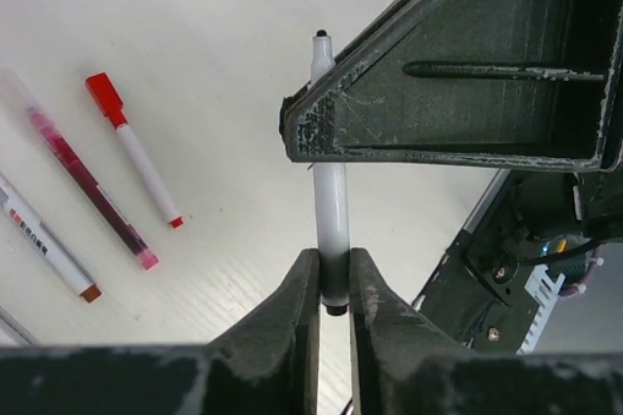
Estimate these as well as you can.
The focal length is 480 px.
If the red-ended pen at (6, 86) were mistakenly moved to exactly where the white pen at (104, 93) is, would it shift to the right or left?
right

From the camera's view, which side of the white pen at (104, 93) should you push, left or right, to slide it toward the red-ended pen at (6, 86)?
right

